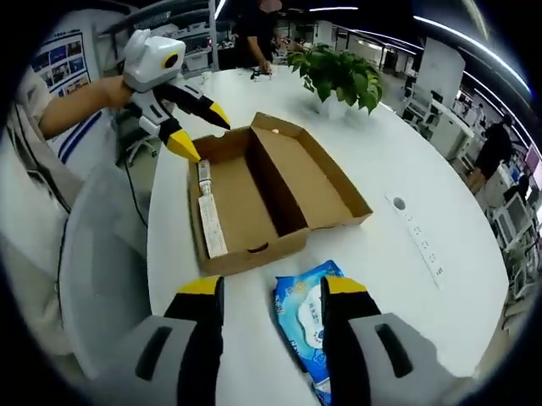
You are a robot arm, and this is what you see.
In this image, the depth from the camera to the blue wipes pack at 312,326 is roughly 196 millimeters.
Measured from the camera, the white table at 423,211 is 359 millimeters away.
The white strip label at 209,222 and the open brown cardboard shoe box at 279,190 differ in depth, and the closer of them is the white strip label.
